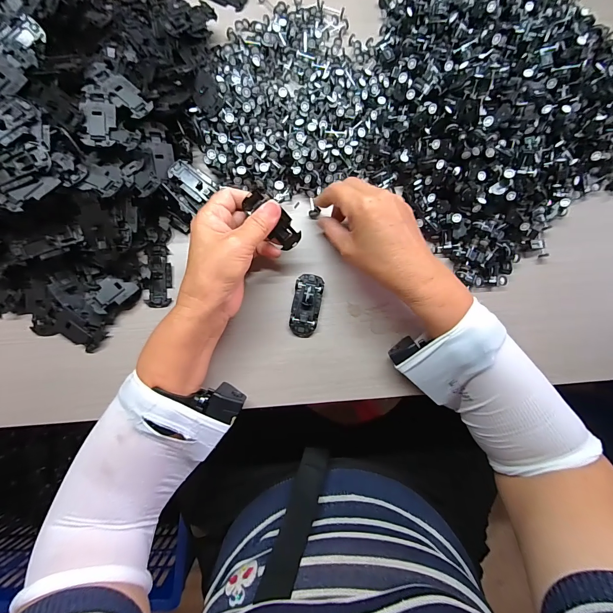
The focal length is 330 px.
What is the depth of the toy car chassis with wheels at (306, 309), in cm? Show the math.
Edges: (311, 274), (300, 338)
Physical span ≈ 7.0 cm
Span in pixels = √((311 - 300)² + (338 - 274)²) = 65 px
Depth = focal length × physical span / span in pixels = 330 × 7.0 / 65 = 35.5 cm
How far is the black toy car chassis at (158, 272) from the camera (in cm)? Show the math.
Edges: (158, 244), (158, 308)
Physical span ≈ 6.8 cm
Span in pixels = 308 - 244 = 64 px
Depth = focal length × physical span / span in pixels = 330 × 6.8 / 64 = 35.1 cm
